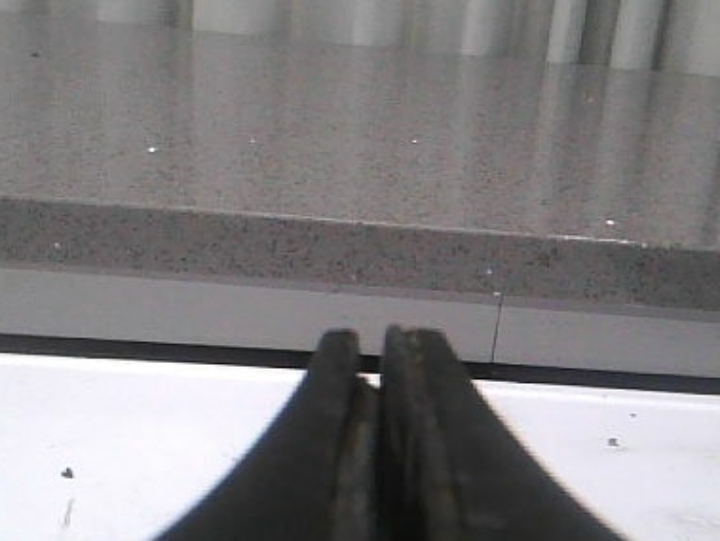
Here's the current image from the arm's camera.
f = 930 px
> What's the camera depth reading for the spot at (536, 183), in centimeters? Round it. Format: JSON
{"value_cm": 63}
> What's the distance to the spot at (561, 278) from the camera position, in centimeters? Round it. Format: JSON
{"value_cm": 54}
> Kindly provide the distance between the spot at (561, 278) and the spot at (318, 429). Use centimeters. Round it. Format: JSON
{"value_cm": 46}
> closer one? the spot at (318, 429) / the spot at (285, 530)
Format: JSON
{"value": "spot at (285, 530)"}
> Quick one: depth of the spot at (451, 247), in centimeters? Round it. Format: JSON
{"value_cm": 53}
